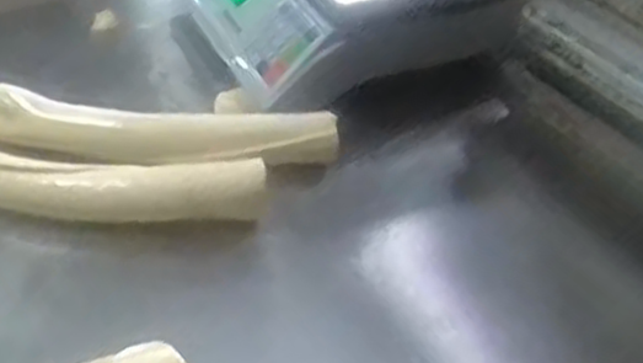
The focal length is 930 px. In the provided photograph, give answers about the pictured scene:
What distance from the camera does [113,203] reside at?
75.2 cm

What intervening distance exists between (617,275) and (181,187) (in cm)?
39.4

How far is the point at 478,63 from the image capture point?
906mm

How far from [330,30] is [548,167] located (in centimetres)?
24.2

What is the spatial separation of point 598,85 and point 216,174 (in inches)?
13.39

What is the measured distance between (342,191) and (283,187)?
54 mm

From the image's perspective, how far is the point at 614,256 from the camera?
864 millimetres

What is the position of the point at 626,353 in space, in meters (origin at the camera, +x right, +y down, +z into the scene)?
(0.262, 0.147, 0.857)

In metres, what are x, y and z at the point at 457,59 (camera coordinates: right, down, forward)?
(0.132, -0.120, 0.920)

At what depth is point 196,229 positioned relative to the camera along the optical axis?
775 millimetres

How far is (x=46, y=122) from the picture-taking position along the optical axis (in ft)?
2.63

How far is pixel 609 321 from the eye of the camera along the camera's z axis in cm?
85.7

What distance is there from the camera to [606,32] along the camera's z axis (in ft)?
2.65

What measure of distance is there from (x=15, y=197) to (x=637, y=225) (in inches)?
20.96

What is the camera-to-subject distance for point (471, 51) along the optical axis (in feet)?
2.98

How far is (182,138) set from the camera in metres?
0.82

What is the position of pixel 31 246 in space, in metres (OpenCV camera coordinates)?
(-0.232, 0.052, 0.736)
